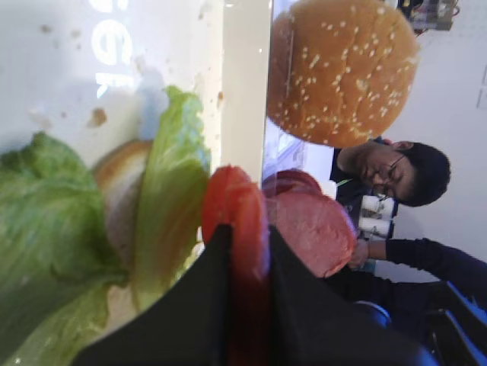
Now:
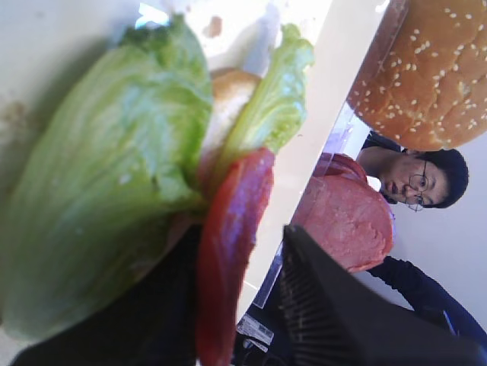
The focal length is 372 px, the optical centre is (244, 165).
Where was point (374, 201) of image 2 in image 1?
[324, 205]
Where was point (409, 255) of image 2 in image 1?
[425, 230]
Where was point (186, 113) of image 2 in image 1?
[77, 202]
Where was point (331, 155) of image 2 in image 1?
[274, 175]
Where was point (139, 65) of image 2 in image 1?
[11, 185]
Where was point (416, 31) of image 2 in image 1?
[305, 49]
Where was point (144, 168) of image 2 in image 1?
[40, 264]
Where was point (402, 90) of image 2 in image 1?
[311, 101]
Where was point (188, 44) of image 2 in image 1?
[55, 152]
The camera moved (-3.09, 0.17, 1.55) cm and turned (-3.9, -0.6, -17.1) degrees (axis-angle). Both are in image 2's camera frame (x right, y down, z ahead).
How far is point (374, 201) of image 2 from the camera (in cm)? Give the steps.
Same point in image 1: (324, 205)
Lens distortion: small
Corrected for the turn = (324, 205) rotated by (3.9, 0.6, 17.1) degrees = (316, 202)
Parallax in x = 316 - 374 = -58 px
Pixels from centre = 316 - 244 = 72 px
Depth = (focal length * move right - pixels from centre * move ahead) / parallax = (372 * (-3.09) - 72 * 1.55) / (-58) = (-1149.48 - 111.6) / (-58) = -1261.08 / (-58) = 21.7 cm
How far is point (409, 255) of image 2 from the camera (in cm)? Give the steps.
Same point in image 1: (425, 230)
Lens distortion: small
Corrected for the turn = (425, 230) rotated by (3.9, 0.6, 17.1) degrees = (404, 255)
Parallax in x = 404 - 409 = -5 px, too small to triangulate
Depth by eye ≈ 182.8 cm
